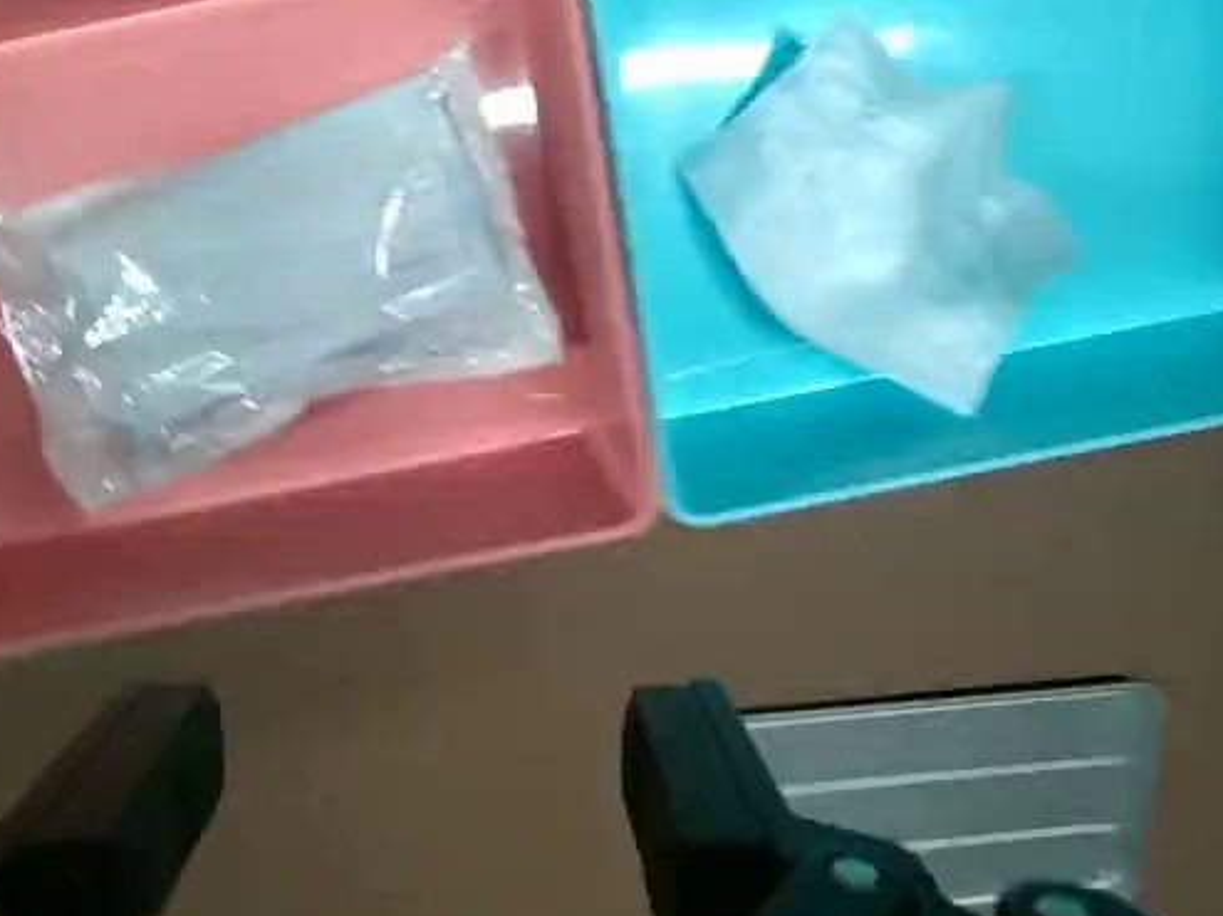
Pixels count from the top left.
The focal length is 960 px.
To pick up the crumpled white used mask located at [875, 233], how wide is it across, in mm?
roughly 150 millimeters

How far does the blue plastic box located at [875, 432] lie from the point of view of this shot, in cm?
roughly 40 centimeters

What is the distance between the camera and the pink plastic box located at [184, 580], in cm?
roughly 38 centimeters

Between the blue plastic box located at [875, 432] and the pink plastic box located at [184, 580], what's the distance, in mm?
roughly 290 millimeters

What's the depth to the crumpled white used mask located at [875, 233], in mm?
roughly 403 millimeters

